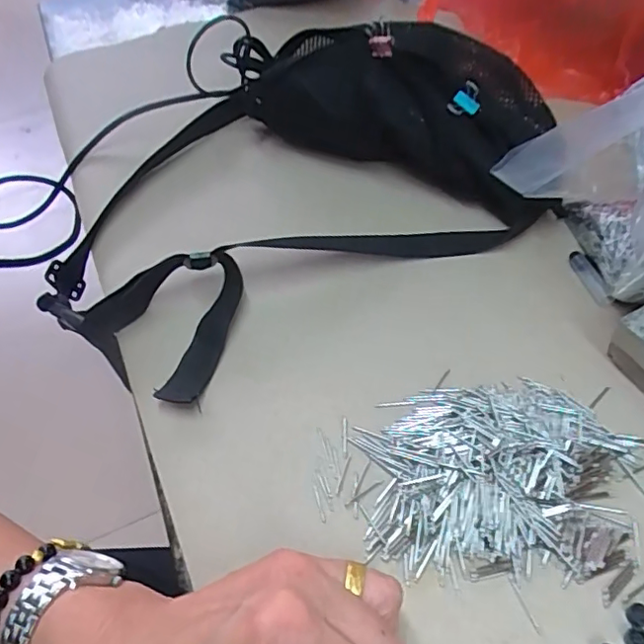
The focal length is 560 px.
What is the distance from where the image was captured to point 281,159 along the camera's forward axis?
1.637 ft

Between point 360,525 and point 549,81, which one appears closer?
point 360,525

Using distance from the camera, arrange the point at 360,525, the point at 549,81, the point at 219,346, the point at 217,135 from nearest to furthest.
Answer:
the point at 360,525
the point at 219,346
the point at 217,135
the point at 549,81

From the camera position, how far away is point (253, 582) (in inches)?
8.29

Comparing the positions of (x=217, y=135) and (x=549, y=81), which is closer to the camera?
(x=217, y=135)

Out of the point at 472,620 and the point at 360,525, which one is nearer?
the point at 472,620

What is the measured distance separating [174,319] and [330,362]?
108 mm

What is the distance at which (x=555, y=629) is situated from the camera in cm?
24.1

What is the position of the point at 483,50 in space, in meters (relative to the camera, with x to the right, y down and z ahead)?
(0.130, -0.218, 0.453)

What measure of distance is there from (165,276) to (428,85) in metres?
0.227

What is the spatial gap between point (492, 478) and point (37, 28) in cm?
224.8

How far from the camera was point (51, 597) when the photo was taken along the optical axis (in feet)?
0.764

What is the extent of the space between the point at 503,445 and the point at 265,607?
6.02 inches

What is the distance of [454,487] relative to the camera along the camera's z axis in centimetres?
28.0

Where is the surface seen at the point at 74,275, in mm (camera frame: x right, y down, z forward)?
(-188, -36, 428)

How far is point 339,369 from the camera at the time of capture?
1.129ft

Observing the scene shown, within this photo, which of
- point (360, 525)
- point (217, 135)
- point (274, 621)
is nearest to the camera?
point (274, 621)

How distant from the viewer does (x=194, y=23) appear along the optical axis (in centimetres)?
68.3

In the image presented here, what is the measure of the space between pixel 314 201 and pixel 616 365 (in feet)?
0.917

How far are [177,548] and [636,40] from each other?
54.9 cm

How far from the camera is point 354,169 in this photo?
47.5 cm

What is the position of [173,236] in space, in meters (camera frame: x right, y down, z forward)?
(-0.133, -0.076, 0.503)

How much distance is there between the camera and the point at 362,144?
463 mm
